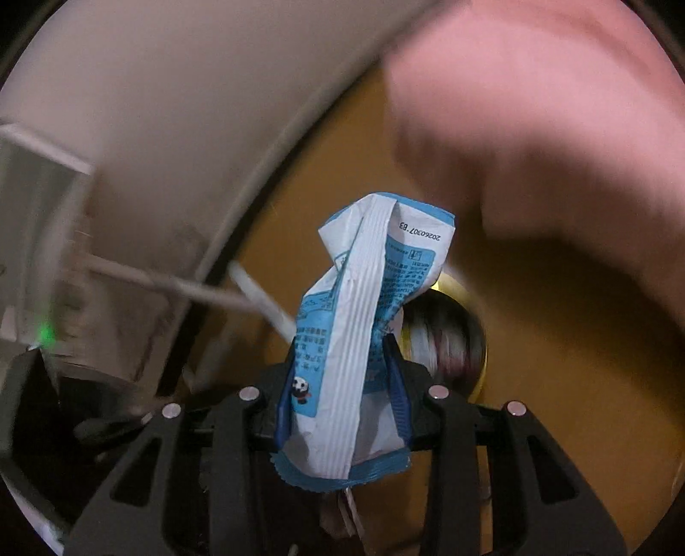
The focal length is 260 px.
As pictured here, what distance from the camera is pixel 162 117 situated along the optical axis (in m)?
0.559

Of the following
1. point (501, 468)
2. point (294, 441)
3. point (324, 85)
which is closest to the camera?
point (501, 468)

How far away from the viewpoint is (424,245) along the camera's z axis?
0.439 ft

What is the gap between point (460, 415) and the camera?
0.066 metres

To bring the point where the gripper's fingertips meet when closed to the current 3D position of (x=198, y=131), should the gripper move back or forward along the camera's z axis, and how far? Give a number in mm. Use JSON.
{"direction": "forward", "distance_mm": 557}

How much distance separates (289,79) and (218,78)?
0.293 m

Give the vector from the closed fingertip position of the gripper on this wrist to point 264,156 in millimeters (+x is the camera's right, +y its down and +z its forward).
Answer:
(-303, -562, 812)

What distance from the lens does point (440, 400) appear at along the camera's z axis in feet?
0.244

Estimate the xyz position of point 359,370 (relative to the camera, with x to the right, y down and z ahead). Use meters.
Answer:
(0.008, 0.032, 0.097)

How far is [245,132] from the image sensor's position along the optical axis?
32.12 inches

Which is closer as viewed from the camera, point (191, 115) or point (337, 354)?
point (337, 354)

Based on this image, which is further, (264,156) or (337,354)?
(264,156)

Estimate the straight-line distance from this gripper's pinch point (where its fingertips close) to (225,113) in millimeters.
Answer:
955

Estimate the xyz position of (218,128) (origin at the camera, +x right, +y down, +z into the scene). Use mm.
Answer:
(-424, -558, 734)

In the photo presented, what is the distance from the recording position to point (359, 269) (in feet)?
0.349

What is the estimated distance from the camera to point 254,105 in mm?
763

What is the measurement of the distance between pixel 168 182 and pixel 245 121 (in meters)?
0.354

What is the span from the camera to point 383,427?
3.92 inches

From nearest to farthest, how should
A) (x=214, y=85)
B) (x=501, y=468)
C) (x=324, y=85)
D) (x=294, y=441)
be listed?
1. (x=501, y=468)
2. (x=294, y=441)
3. (x=214, y=85)
4. (x=324, y=85)

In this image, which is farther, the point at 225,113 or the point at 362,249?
the point at 225,113

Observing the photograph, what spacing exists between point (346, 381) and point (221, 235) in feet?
3.464

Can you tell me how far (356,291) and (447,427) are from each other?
61mm

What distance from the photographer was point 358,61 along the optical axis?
2.862 ft

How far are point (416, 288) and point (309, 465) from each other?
9.7 centimetres

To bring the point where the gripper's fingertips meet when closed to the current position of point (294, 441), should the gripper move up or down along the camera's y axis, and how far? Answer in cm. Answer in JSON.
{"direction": "down", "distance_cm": 2.3}

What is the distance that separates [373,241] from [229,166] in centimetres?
97.3

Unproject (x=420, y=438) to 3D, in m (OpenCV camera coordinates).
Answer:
(0.024, 0.045, 0.066)
